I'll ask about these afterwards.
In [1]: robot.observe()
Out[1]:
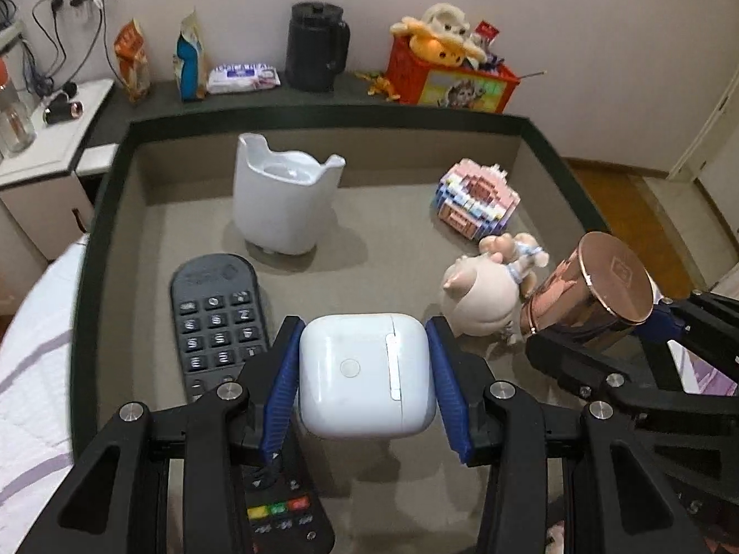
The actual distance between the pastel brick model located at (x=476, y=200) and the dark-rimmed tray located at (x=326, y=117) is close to 11 cm.
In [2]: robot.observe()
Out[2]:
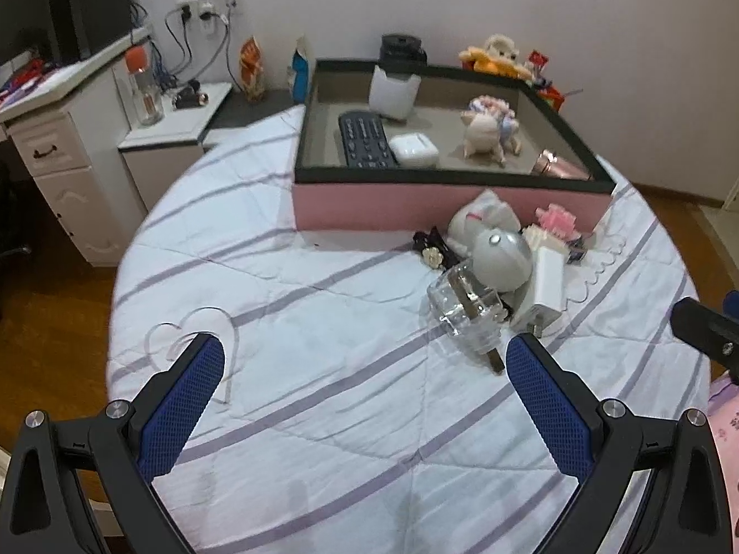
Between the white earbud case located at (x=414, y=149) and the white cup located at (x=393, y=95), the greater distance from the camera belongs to the white cup.
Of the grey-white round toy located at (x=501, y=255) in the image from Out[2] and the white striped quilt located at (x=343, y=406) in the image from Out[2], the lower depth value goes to the white striped quilt.
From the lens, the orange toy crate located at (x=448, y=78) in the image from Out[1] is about 79 cm away.
